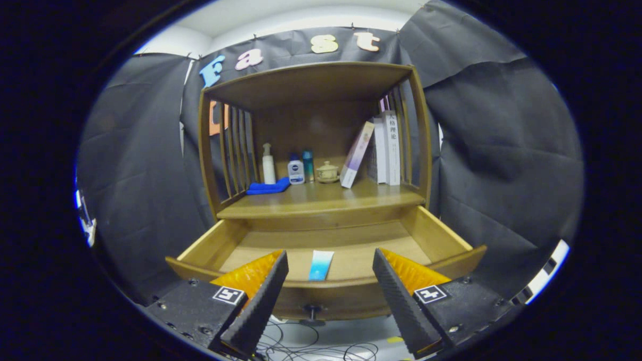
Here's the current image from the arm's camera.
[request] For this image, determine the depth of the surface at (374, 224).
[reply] Roughly 47.6 cm.
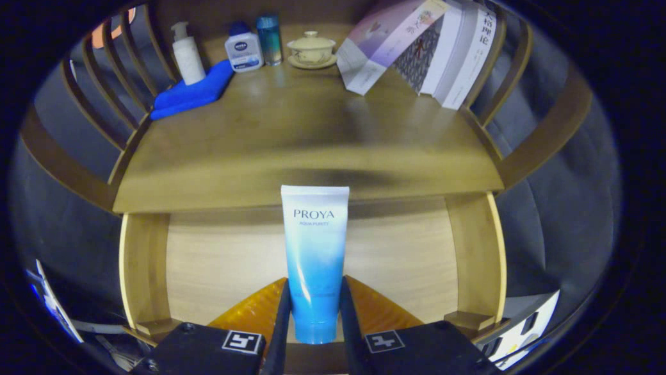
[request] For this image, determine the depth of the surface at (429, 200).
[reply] Roughly 32.2 cm.
